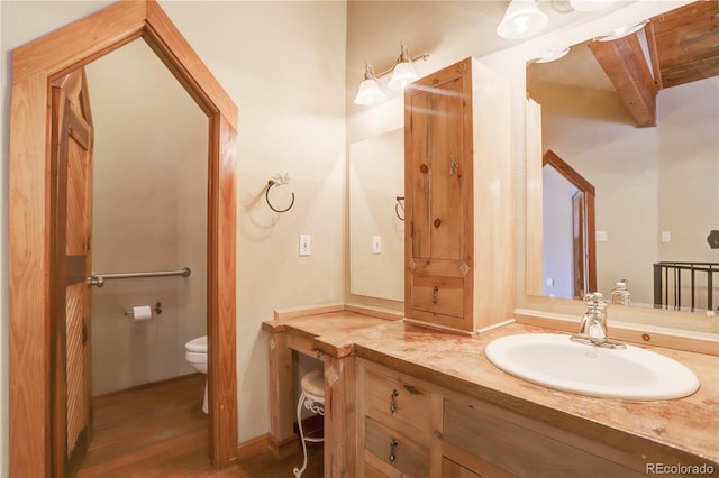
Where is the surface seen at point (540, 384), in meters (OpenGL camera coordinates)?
(0.45, -0.36, -0.85)

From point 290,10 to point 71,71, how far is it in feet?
3.95

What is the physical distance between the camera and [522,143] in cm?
147

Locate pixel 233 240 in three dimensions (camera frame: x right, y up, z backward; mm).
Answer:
(-656, -9, -1793)

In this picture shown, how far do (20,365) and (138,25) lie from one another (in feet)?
4.70

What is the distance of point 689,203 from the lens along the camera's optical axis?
1087 millimetres

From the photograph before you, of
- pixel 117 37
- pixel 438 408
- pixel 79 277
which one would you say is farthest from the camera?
pixel 79 277

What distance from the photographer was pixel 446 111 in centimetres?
140

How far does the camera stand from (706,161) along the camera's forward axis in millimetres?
1058

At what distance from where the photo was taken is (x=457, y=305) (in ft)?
4.42

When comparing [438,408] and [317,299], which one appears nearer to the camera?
[438,408]

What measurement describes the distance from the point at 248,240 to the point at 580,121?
1.63m

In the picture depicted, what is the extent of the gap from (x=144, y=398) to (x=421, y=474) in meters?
2.41

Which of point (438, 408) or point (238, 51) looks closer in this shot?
point (438, 408)

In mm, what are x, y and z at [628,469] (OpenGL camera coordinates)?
(529, -454, -680)

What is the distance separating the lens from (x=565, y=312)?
4.40 feet

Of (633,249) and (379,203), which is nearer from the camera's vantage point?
(633,249)

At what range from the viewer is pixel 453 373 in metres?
0.95

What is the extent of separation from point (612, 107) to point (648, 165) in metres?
0.25

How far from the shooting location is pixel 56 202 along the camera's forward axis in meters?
1.39

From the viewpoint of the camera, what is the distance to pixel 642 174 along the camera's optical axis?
3.88 feet

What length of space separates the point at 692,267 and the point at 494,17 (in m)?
1.23

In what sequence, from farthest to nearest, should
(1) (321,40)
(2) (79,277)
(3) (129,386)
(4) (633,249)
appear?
(3) (129,386) → (1) (321,40) → (2) (79,277) → (4) (633,249)
